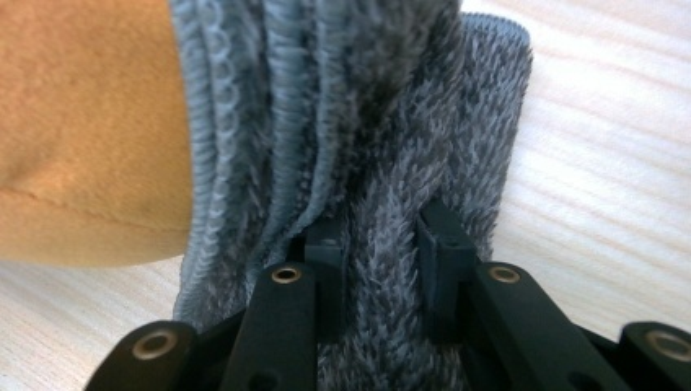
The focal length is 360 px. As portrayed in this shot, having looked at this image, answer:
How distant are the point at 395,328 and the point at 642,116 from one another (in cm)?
11.6

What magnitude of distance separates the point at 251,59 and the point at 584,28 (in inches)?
4.91

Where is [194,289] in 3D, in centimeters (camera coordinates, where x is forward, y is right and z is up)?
(9.0, -3.8, -2.4)

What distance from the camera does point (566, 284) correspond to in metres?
0.113

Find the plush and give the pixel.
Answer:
[82,123]

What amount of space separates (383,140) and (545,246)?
71 mm

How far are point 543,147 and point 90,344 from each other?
0.569ft

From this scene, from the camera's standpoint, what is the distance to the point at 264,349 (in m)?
0.051

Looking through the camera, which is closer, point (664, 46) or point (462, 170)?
point (462, 170)

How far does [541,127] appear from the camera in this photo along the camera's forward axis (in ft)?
0.406

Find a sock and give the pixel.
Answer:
(383,105)

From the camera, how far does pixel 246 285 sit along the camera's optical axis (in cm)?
9.6

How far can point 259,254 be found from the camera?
9.1 centimetres

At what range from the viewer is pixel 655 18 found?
0.417 feet

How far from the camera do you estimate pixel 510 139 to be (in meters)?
0.099

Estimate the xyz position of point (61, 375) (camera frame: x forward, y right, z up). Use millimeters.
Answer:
(123, -99, -63)

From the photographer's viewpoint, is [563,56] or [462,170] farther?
[563,56]

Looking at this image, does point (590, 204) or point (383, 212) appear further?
point (590, 204)

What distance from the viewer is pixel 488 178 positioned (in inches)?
3.79
